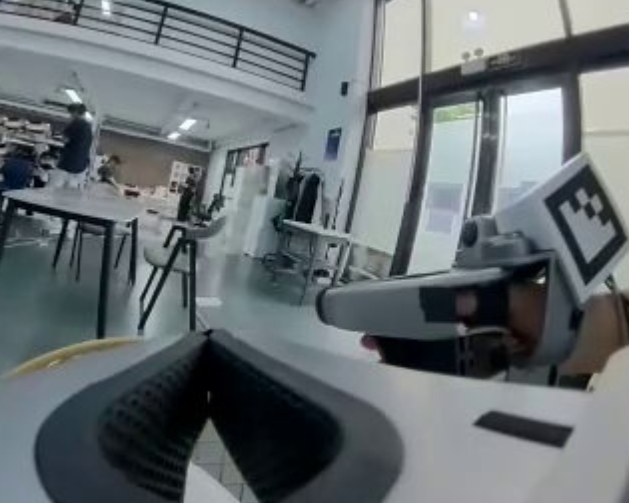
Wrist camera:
Question: Guess how far the point at (244,24) is from the lens.
a: 1.9 metres
b: 2.7 metres
c: 3.9 metres
d: 1.4 metres
Answer: c

Question: Guess how far the point at (30,310) is from the lens.
a: 1.9 metres
b: 1.2 metres
c: 0.8 metres
Answer: b

Question: Guess how far the point at (416,152) is from the lens.
a: 3.4 metres
b: 6.2 metres
Answer: a

Question: Guess how far the point at (356,26) is from the lens.
a: 3.8 metres
b: 2.3 metres
Answer: a

Question: Guess how far the point at (202,68) is from the lens.
a: 3.3 metres
b: 1.6 metres
c: 7.1 metres
Answer: a

